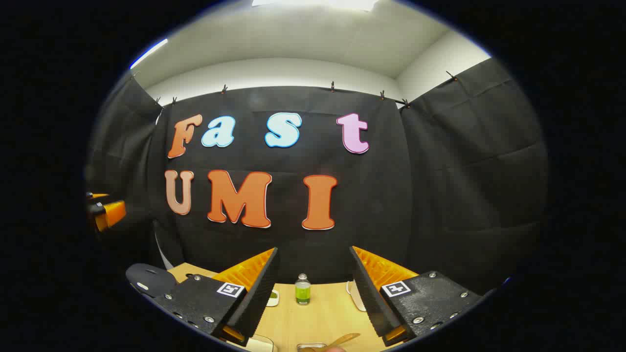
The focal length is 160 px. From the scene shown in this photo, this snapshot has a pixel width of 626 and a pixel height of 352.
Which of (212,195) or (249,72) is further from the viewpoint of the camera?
(249,72)

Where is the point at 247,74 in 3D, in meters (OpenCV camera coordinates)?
(-0.781, -1.391, 1.307)

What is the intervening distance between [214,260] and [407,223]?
1203mm

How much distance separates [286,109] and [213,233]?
963 millimetres

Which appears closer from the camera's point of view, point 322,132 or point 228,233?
point 228,233

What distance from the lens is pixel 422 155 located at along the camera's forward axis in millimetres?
859

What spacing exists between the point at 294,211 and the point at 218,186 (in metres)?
0.443

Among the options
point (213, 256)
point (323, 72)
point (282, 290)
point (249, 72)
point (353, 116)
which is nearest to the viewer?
point (282, 290)

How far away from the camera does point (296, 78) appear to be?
4.931 ft

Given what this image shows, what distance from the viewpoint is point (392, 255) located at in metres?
0.767

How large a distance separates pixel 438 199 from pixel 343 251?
2.074 ft

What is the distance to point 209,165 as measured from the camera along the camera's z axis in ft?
2.508

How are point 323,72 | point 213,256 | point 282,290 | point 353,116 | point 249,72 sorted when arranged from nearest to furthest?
point 282,290 → point 213,256 → point 353,116 → point 249,72 → point 323,72

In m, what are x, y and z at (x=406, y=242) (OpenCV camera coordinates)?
(0.576, 0.451, 0.788)

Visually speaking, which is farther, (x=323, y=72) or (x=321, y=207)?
(x=323, y=72)

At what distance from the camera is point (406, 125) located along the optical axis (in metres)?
1.053

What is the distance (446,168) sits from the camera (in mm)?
664

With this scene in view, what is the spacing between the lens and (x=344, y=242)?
0.775 m

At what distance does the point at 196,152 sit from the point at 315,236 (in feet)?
2.982

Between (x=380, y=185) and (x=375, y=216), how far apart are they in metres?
0.204

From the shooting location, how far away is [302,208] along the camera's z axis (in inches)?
30.84

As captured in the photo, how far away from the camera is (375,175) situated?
2.854 feet

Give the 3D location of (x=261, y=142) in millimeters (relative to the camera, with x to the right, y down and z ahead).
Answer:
(-295, -235, 831)
